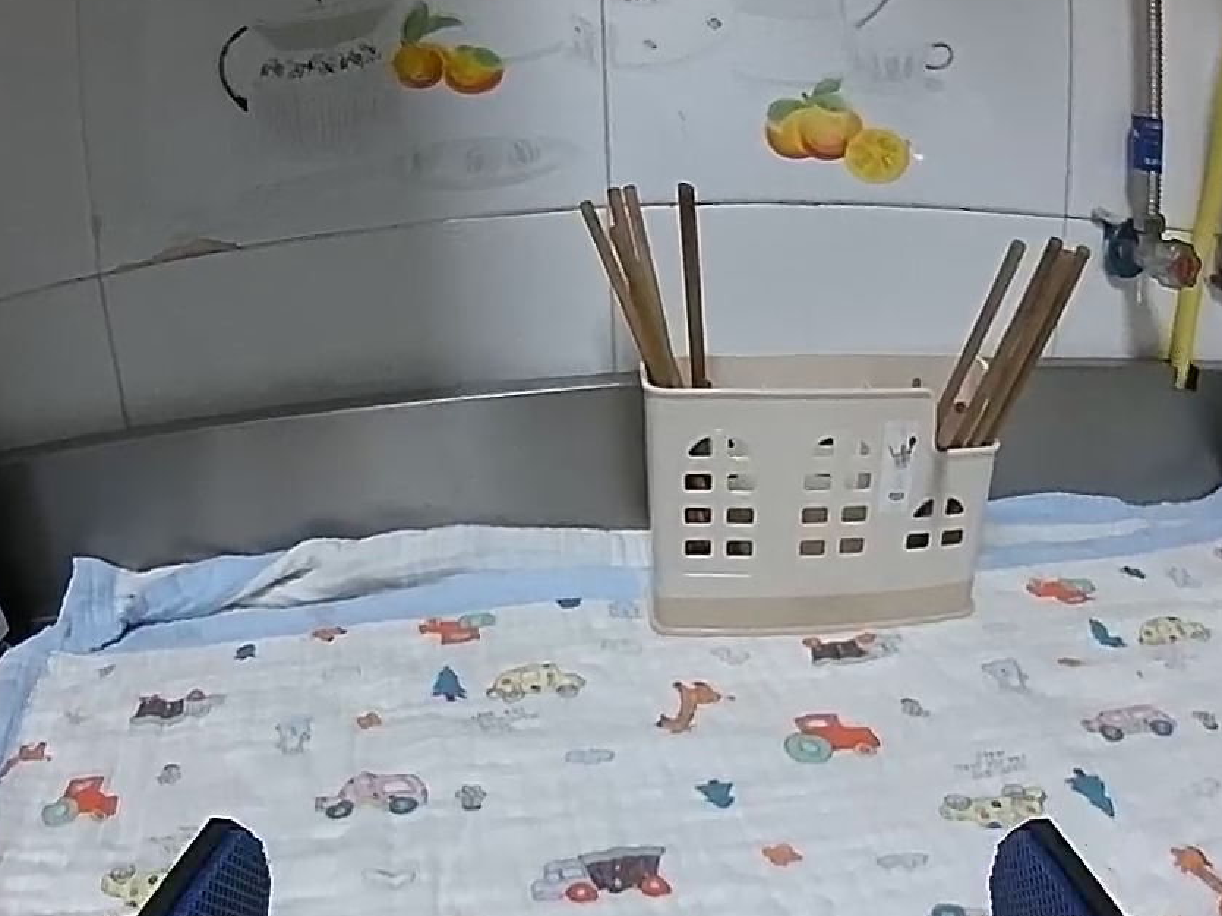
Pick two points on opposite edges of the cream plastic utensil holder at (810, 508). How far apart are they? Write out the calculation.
Actual span ~ 15.6 cm
Edges: (817, 356), (825, 633)
Span in the image = sqrt((825 - 817)**2 + (633 - 356)**2) = 277 px
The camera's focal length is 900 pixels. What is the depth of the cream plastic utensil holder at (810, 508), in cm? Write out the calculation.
Distance = focal length * actual span / span in the image = 900 * 15.6 / 277 = 50.7 cm
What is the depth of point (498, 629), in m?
0.514
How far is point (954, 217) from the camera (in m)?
0.554
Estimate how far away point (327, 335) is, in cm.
53.1
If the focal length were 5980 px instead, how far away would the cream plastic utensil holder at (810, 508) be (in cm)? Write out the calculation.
Distance = focal length * actual span / span in the image = 5980 * 15.6 / 277 = 336.8 cm
